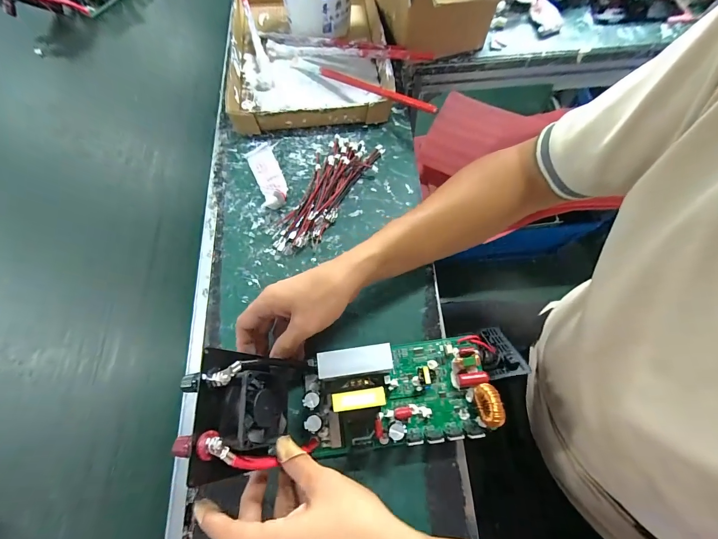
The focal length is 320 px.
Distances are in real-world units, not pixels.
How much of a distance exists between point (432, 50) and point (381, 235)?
1.340 ft

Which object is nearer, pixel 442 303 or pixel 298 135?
pixel 298 135

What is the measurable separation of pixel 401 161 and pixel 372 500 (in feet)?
1.26

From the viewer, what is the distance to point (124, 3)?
25.22 inches

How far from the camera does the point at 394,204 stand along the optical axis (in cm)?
42.1

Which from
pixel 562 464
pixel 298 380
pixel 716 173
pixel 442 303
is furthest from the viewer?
pixel 442 303

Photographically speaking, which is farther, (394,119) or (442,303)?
(442,303)

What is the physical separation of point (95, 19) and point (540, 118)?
3.638 ft

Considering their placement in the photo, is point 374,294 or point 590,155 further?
point 374,294

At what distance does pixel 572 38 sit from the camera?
20.25 inches

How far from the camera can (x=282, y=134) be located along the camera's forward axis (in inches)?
18.37

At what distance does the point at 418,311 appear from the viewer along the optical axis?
37.2 cm

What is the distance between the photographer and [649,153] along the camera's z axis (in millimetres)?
251

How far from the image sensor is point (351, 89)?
1.562 feet

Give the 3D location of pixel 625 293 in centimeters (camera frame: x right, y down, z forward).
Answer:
(22.1, 2.0, 26.7)

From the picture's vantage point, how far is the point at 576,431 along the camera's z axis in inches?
13.35

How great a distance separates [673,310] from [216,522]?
36.5cm

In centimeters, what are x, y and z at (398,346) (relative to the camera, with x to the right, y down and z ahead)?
(4.4, 8.4, 35.2)

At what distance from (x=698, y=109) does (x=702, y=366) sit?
0.17 metres

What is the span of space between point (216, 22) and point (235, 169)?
0.39 metres

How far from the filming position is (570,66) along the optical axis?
535mm

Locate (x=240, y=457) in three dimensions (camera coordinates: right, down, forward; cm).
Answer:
(-9.3, 14.8, 25.3)

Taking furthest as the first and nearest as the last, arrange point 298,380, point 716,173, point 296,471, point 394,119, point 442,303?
point 442,303
point 394,119
point 298,380
point 296,471
point 716,173
